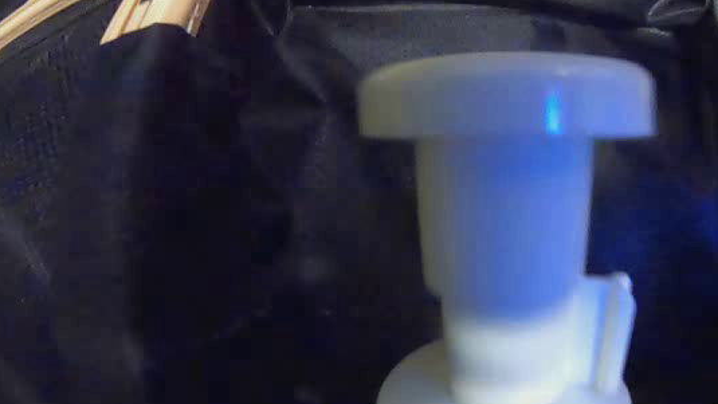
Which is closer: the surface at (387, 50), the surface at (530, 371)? The surface at (530, 371)
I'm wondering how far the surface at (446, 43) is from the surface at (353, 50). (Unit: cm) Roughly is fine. Approx. 4 centimeters
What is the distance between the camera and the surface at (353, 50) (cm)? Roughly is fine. Approx. 17 centimeters
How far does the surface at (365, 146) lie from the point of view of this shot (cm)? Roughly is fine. Approx. 16 centimeters
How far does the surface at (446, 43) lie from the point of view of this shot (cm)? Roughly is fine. Approx. 17 centimeters
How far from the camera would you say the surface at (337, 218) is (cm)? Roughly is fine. Approx. 16 centimeters
